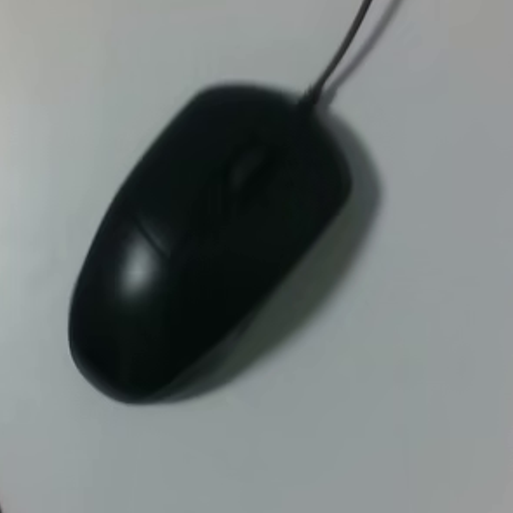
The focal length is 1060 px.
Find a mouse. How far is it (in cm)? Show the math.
Position in the image: (206, 239)
Endpoints: (205, 90), (343, 206)
Size in the image = √((343 − 205)² + (206 − 90)²) = 180 px
Physical size ≈ 5.6 cm
Distance from the camera = focal length × physical size / size in the image = 1060 × 5.6 / 180 = 33.0 cm
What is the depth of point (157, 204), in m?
0.317
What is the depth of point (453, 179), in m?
0.333
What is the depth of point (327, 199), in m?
0.322
